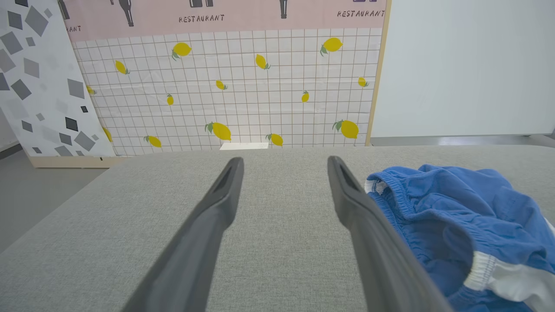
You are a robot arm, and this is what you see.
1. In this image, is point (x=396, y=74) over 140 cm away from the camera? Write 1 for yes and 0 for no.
0
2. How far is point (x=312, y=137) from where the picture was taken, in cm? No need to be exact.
~98 cm
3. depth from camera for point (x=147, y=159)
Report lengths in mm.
~467 mm
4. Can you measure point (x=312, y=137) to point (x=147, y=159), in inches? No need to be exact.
~27 in
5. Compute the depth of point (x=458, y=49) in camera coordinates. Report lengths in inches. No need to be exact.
~37 in
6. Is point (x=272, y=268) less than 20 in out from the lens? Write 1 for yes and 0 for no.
1
